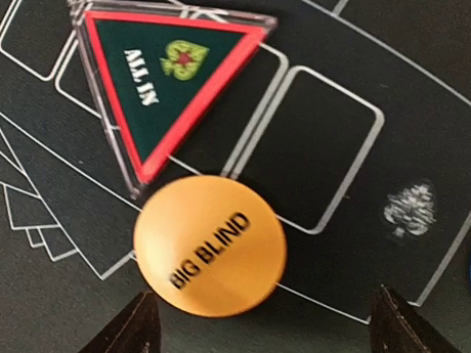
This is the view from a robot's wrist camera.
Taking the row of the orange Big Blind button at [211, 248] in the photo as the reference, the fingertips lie below it.
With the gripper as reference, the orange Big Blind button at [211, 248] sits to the left.
